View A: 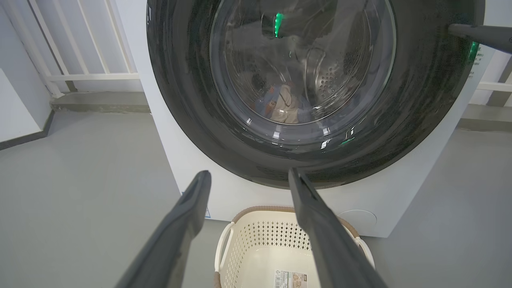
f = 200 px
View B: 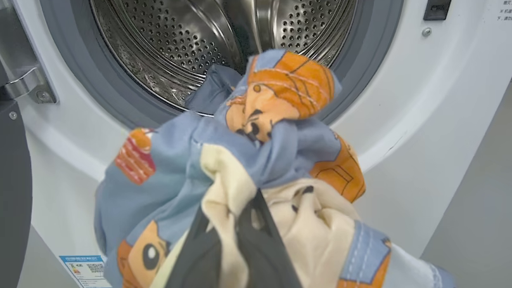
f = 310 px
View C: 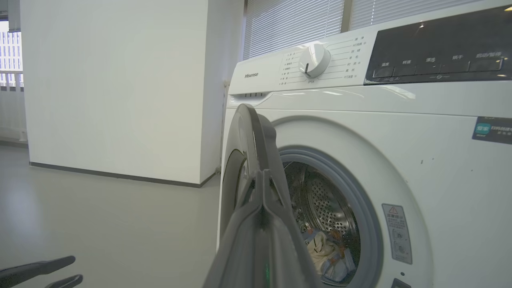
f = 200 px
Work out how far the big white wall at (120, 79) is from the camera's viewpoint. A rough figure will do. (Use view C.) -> 1528 millimetres
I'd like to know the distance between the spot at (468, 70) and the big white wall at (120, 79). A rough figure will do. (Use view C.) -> 1907 millimetres
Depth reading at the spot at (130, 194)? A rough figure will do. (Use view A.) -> 724 millimetres
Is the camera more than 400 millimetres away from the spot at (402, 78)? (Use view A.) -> no
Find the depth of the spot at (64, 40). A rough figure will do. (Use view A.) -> 1155 millimetres
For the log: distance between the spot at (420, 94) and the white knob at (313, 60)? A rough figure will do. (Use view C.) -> 167 millimetres
